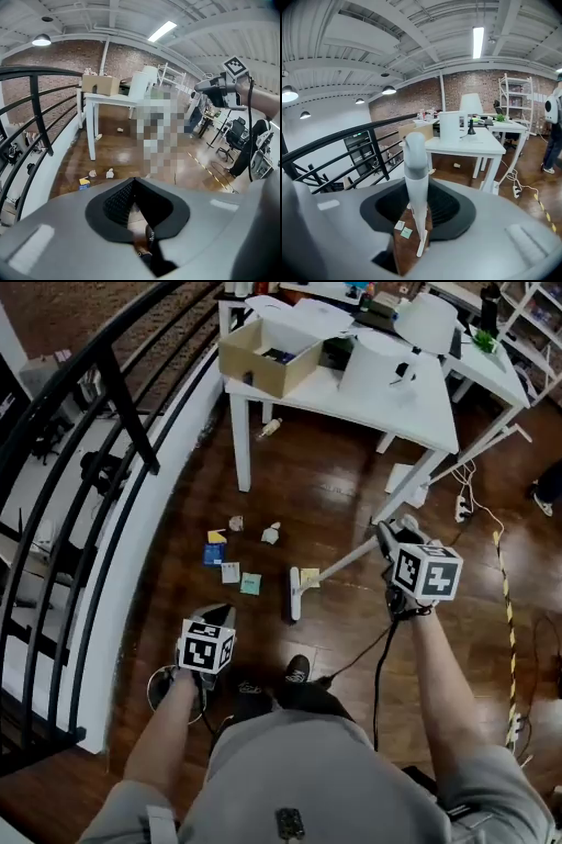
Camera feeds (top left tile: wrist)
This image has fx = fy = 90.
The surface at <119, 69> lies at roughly 2.566 meters from the camera.
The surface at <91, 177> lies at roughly 0.769 meters from the camera.
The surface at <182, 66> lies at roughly 3.049 meters from the camera.
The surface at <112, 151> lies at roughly 1.166 meters from the camera.
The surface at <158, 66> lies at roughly 2.837 meters from the camera.
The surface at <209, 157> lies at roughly 1.787 meters from the camera.
